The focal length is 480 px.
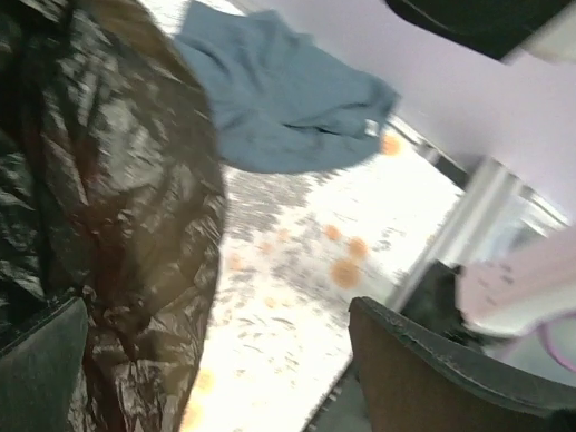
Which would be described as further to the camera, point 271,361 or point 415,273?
point 415,273

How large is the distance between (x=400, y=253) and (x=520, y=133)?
0.246m

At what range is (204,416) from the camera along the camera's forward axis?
49.0 cm

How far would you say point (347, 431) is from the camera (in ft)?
1.739

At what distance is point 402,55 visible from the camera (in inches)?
28.58

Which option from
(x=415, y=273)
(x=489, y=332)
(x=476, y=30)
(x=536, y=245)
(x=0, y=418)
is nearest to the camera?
(x=0, y=418)

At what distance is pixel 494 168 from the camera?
0.758 metres

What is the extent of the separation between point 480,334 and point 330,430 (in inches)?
7.55

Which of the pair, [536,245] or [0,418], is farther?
[536,245]

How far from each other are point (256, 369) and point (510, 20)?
1.498 ft

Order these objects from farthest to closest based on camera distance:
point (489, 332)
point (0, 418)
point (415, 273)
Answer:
point (415, 273) > point (489, 332) > point (0, 418)

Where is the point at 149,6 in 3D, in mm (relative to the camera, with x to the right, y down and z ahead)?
(-201, -305, 689)

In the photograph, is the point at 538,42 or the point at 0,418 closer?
the point at 0,418

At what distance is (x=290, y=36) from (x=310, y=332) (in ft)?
1.425

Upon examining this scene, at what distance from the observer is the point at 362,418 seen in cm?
54.2

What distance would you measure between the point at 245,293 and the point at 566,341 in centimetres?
43.9

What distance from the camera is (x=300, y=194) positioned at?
0.639m

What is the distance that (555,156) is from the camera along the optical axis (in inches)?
27.88

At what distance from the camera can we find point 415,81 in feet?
2.449

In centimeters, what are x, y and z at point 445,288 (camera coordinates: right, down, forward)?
(15.5, 7.4, 49.9)

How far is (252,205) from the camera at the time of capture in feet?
2.000

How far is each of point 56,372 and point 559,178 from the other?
759 mm

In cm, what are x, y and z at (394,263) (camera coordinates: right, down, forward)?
(13.7, 6.3, 64.3)
